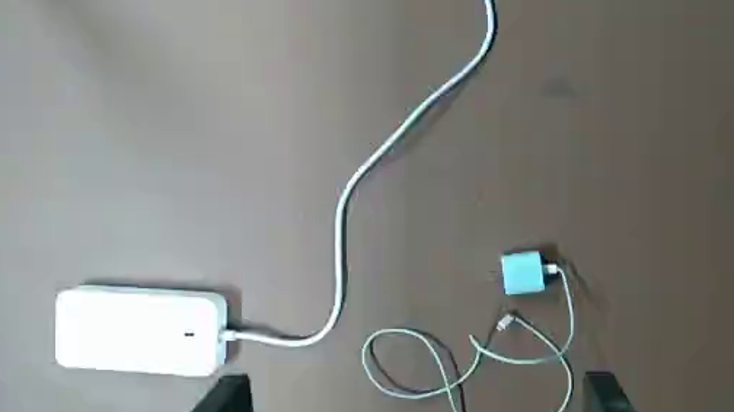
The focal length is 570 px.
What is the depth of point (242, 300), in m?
0.641
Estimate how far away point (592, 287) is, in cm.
62.8
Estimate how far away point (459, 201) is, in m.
0.629
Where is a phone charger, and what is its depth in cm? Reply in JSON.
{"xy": [117, 329], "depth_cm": 61.8}
